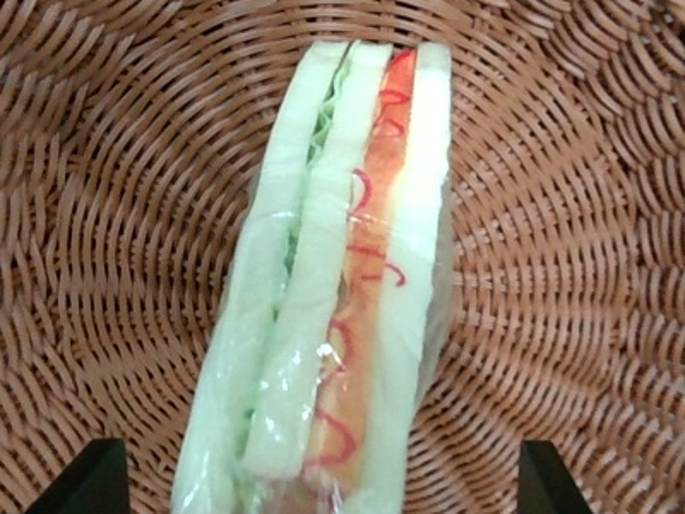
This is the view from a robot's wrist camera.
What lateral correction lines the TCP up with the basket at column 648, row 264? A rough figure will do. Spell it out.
Four inches right.
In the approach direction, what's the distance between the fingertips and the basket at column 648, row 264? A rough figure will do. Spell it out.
Three inches.
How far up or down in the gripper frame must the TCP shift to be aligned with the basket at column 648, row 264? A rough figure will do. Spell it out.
One inch up.
